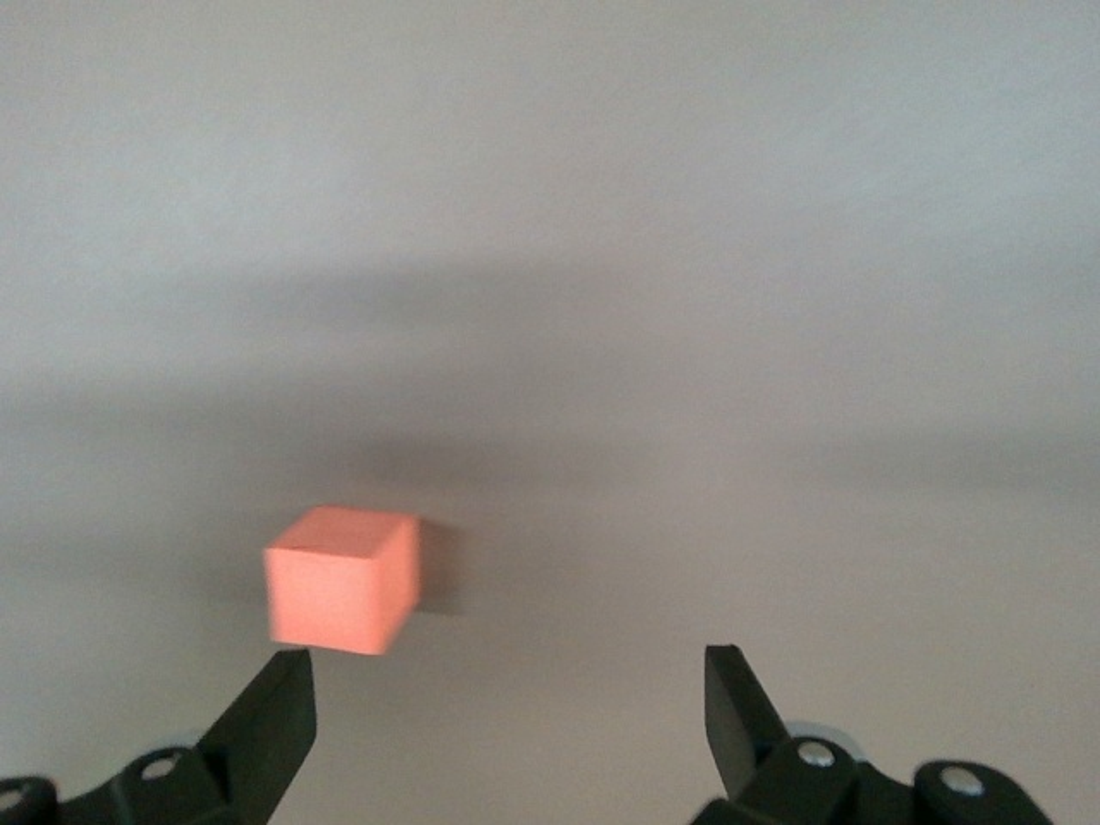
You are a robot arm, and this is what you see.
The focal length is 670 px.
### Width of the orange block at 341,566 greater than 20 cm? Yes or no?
No

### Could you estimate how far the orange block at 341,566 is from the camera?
363 mm

